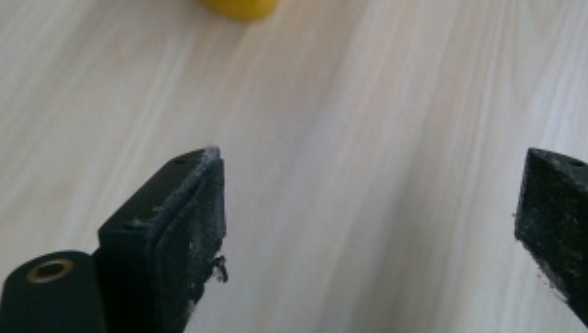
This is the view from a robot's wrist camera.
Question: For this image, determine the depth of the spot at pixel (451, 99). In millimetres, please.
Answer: 173 mm.

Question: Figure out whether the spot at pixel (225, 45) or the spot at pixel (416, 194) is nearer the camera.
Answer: The spot at pixel (416, 194).

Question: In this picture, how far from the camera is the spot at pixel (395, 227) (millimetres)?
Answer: 161 mm.

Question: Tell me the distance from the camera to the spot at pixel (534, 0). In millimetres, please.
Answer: 182 mm.

